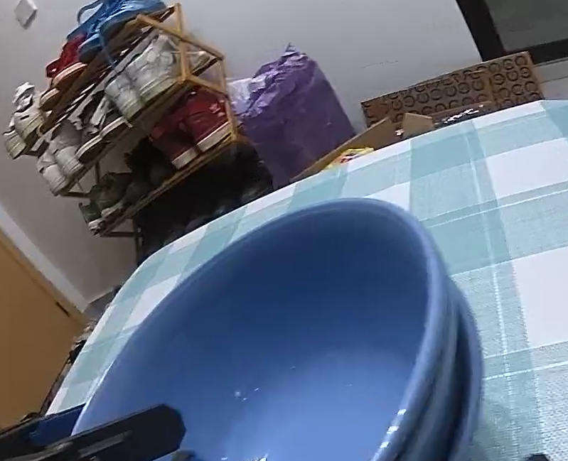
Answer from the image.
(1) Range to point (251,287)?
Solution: 0.205 m.
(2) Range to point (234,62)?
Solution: 1.257 m.
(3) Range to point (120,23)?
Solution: 0.982 m.
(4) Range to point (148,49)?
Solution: 1.035 m.
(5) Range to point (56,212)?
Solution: 1.892 m.
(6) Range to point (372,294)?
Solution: 0.169 m.
